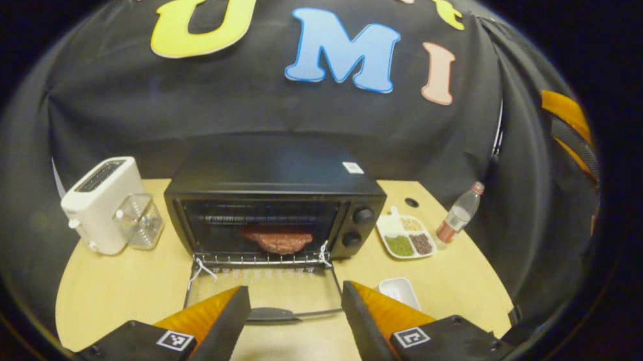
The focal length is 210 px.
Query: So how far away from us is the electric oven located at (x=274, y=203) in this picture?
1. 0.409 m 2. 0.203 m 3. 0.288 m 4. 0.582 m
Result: 3
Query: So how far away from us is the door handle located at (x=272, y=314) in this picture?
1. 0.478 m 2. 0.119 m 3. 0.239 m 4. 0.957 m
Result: 3
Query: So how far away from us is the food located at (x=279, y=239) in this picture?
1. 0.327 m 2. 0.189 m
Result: 1
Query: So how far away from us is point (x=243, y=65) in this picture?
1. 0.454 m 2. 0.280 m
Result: 1
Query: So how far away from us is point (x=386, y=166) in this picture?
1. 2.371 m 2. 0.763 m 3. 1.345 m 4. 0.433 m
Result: 2
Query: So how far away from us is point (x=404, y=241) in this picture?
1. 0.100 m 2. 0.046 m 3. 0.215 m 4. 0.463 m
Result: 4
